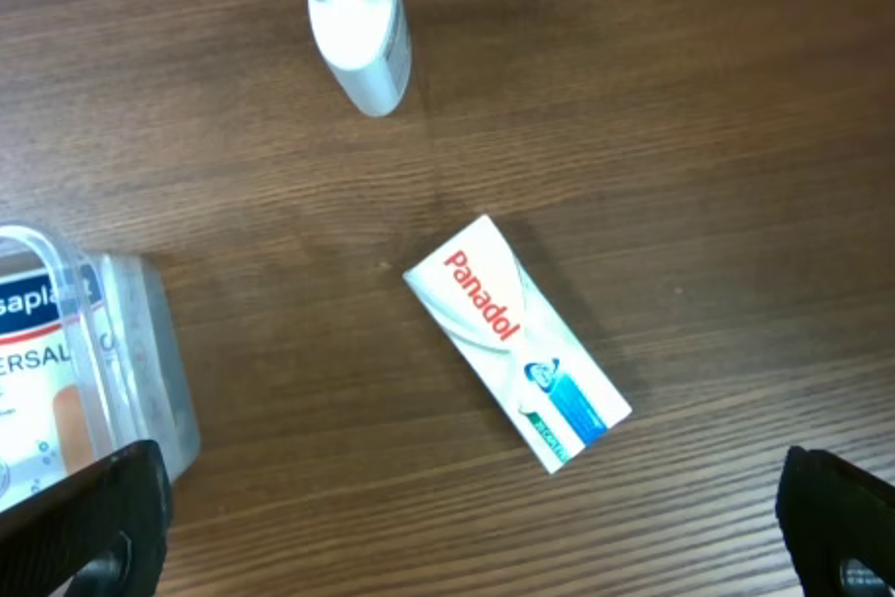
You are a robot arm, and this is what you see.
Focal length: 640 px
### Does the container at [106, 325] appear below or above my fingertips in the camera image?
The container at [106, 325] appears above the fingertips in the camera image.

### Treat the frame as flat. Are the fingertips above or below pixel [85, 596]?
The fingertips appear above pixel [85, 596] in the frame.

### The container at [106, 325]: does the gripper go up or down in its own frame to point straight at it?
Shift down.

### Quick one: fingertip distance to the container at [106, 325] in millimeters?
It measures 236 millimetres.

